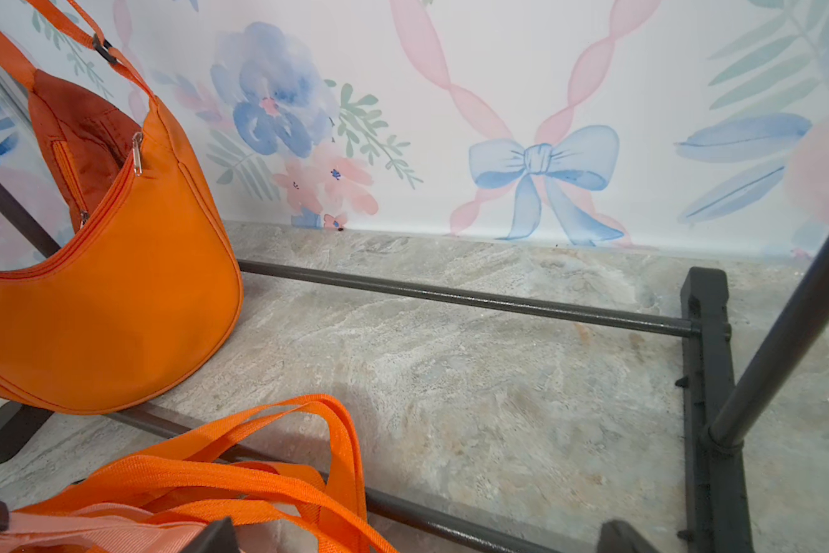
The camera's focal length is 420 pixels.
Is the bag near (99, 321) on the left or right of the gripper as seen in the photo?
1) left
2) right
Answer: 1
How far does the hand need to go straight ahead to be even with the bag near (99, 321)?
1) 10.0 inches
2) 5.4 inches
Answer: 1
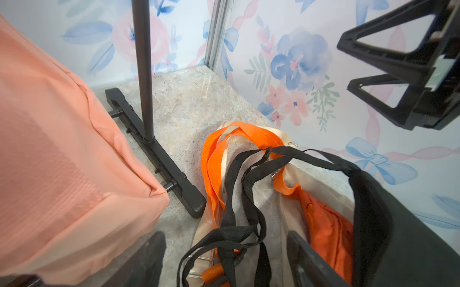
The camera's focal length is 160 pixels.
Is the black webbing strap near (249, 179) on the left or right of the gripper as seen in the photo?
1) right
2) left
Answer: 1
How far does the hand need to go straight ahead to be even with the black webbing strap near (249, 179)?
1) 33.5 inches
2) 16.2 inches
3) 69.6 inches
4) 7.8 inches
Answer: 4
